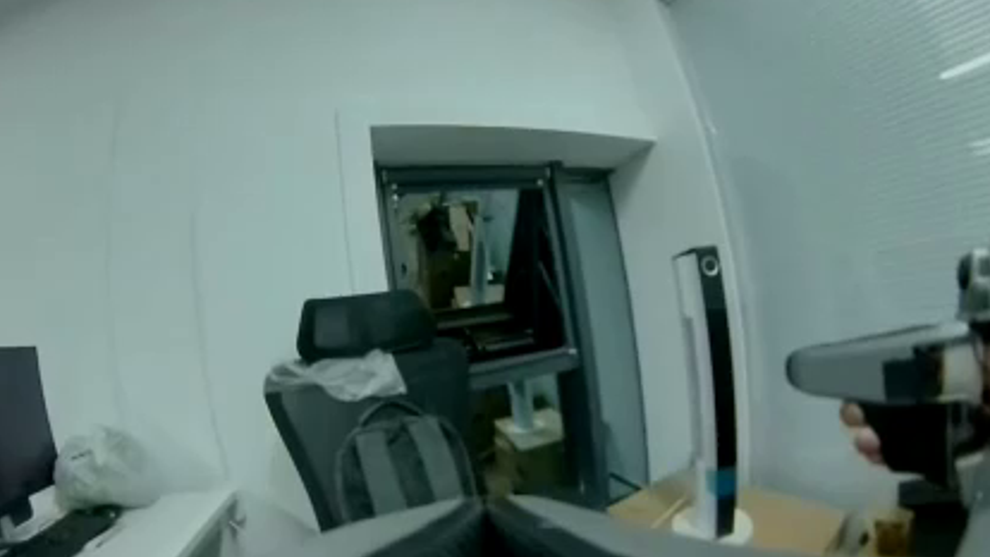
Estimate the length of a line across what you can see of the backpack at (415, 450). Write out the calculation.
Actual size ~ 26.0 cm
Edge pixels: (335, 467), (460, 442)
Apparent size = sqrt((460 - 335)**2 + (467 - 442)**2) = 127 px
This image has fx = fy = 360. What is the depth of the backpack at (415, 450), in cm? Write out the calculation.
Distance from the camera = focal length * actual size / apparent size = 360 * 26.0 / 127 = 73.7 cm
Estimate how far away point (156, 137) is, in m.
0.848
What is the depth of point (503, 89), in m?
1.143
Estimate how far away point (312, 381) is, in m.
0.768
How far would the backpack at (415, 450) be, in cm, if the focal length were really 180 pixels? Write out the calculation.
Distance from the camera = focal length * actual size / apparent size = 180 * 26.0 / 127 = 36.9 cm
